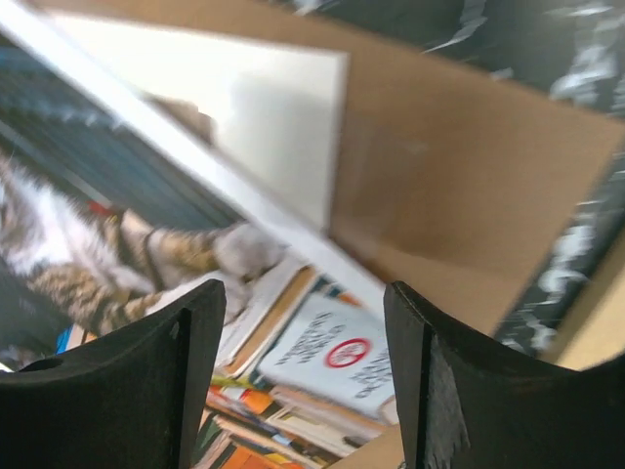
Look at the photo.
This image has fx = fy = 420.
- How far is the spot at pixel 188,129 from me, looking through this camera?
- Looks like 17.1 cm.
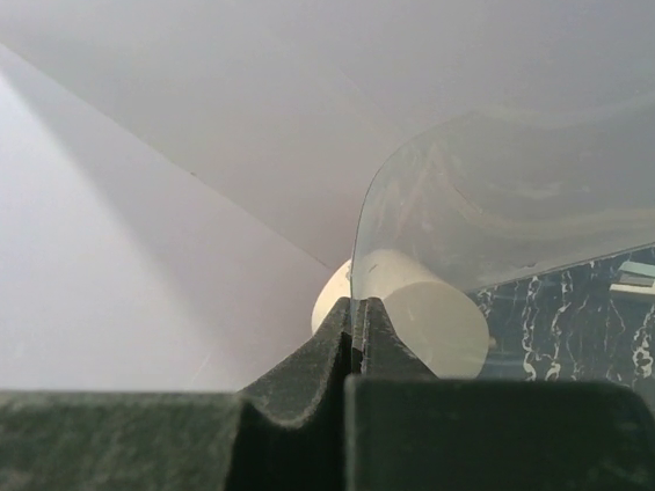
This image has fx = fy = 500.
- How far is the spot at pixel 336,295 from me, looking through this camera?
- Looks like 79.9 cm.
